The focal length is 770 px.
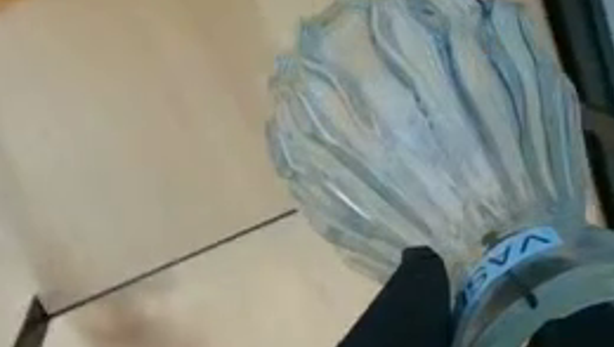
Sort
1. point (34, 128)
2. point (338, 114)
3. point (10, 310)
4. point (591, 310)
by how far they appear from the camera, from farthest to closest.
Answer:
point (10, 310), point (34, 128), point (338, 114), point (591, 310)

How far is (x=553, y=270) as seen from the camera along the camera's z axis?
94 millimetres

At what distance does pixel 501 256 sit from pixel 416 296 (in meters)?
0.021

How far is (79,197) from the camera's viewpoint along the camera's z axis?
270 millimetres

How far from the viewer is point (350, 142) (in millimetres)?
125

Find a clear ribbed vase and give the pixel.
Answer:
[423,140]

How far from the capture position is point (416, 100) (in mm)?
120

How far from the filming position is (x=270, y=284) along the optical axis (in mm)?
341

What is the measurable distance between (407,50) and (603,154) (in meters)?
0.252

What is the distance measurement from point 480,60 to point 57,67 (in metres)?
0.175

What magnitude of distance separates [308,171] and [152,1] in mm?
146

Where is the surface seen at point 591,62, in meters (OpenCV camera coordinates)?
(0.120, -0.047, 0.309)

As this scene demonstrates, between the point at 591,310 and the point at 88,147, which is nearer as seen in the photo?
the point at 591,310

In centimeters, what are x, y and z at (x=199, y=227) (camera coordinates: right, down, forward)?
(-3.7, 1.9, 28.0)

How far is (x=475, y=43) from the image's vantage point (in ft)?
0.400

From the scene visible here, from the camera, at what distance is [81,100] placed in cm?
26.1

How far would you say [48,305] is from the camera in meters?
0.279

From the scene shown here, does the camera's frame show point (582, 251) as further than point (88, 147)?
No
